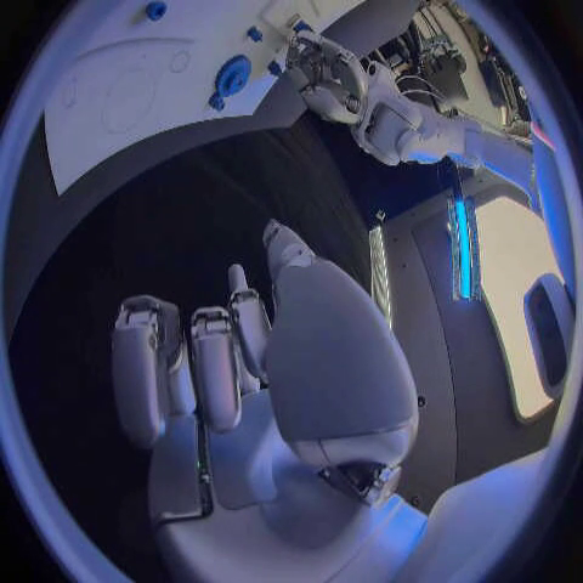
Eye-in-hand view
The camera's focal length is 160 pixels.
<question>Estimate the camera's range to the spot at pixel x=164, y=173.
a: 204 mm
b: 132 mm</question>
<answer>a</answer>
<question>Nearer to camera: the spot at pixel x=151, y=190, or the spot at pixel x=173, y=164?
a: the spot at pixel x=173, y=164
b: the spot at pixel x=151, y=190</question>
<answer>b</answer>
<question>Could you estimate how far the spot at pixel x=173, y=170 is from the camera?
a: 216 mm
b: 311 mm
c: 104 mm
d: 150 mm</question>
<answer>a</answer>
